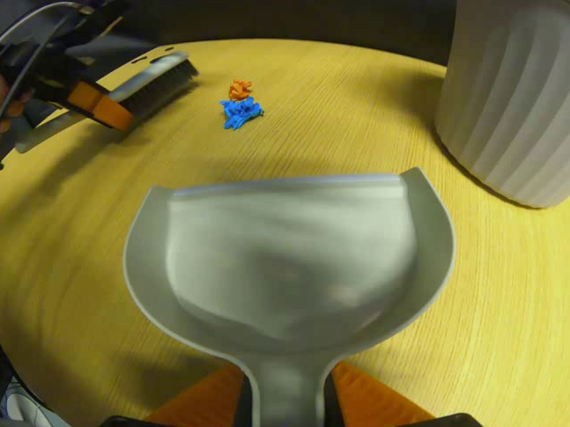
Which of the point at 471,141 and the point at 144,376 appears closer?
the point at 144,376

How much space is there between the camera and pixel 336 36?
0.441 m

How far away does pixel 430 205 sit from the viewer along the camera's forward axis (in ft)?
0.538

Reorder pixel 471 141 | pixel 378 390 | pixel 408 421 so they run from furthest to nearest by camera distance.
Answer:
pixel 471 141 → pixel 378 390 → pixel 408 421

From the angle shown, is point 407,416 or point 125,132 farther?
point 125,132

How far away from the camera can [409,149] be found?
254 millimetres

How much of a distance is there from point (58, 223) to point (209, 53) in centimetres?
43.7

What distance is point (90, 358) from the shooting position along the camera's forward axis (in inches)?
6.04

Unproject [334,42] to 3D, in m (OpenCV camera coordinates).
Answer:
(0.095, -0.388, 0.456)

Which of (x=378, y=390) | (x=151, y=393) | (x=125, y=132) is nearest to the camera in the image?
(x=378, y=390)

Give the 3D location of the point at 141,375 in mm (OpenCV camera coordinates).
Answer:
(-103, 126, 148)

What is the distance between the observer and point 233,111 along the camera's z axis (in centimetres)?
28.3

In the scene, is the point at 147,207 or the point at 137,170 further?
the point at 137,170

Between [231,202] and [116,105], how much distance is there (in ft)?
0.671

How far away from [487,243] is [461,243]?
28 millimetres

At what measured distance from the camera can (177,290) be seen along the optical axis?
0.162 meters

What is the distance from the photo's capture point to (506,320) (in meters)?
0.146

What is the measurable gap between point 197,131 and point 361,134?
175mm

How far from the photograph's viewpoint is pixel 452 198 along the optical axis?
215mm

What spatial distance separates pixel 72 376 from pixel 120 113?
30.0cm

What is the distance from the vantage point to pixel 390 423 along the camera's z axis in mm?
66

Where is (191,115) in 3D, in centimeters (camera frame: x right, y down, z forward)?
(-11.4, -13.8, 31.5)

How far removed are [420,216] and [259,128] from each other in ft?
0.627
